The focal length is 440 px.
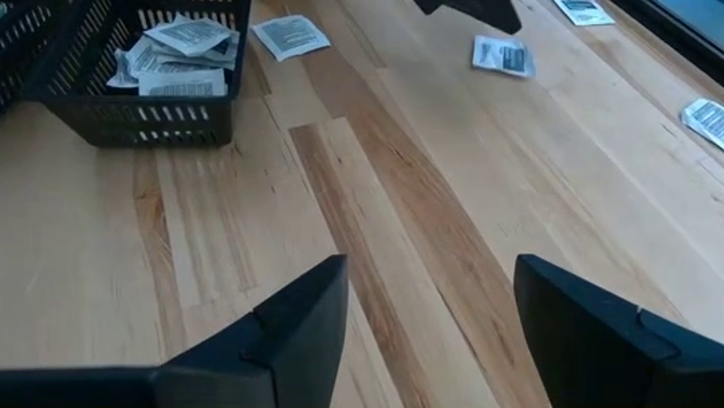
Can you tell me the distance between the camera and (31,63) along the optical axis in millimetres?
320

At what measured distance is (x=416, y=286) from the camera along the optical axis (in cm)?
24.9

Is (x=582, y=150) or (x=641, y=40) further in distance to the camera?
(x=641, y=40)

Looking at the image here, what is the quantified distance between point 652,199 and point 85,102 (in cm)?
37.2

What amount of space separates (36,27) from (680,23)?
1.883 feet

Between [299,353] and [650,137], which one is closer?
[299,353]

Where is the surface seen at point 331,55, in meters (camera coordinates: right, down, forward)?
(-0.025, -0.128, 0.374)

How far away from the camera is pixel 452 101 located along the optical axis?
1.146 ft

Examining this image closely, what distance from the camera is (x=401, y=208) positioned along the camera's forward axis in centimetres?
28.1

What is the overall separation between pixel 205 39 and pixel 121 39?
7.4cm

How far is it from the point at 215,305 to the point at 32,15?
9.63 inches

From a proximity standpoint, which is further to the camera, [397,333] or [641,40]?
[641,40]

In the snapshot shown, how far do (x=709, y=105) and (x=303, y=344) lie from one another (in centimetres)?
45.0

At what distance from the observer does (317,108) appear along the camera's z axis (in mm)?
334

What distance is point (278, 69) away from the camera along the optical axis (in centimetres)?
35.9

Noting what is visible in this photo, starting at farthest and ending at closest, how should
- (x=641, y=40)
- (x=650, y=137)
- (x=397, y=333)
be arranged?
(x=641, y=40)
(x=650, y=137)
(x=397, y=333)

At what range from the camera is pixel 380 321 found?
0.773 ft

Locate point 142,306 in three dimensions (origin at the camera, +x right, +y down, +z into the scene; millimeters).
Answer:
(-113, 53, 235)

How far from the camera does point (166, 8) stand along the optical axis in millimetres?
361

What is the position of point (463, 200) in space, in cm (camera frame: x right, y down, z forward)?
(6.8, -0.2, 28.8)

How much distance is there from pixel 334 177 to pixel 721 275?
261 mm

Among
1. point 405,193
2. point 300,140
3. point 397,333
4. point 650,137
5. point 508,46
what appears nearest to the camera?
point 397,333

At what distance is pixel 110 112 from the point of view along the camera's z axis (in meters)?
0.263
